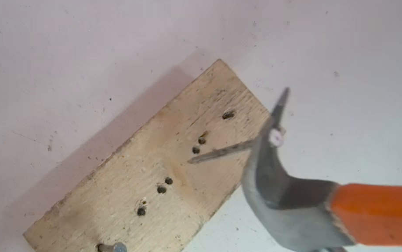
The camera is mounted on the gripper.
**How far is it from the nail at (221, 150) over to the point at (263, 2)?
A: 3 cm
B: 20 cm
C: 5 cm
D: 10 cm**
B

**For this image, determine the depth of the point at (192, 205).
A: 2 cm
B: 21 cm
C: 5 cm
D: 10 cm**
B

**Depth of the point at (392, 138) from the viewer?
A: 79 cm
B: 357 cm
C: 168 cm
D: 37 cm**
D

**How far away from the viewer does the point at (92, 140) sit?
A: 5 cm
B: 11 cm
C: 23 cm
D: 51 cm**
C

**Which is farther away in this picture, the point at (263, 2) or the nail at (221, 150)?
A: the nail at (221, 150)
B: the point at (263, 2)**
B

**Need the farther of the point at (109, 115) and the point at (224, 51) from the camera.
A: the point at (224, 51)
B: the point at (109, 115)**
A

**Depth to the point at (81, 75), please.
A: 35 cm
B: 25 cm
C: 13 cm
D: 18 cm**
B

